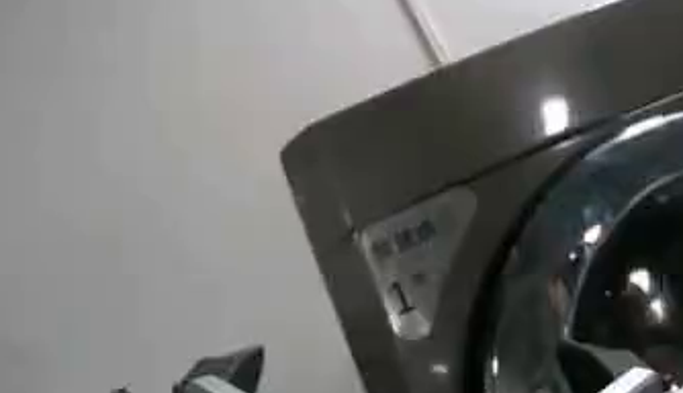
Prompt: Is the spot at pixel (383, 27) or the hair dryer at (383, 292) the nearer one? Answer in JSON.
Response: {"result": null}

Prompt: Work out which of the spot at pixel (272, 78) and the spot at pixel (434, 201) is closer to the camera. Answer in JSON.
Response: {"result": "spot at pixel (434, 201)"}

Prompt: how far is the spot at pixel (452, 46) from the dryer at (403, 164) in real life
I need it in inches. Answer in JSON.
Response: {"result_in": 40.8}

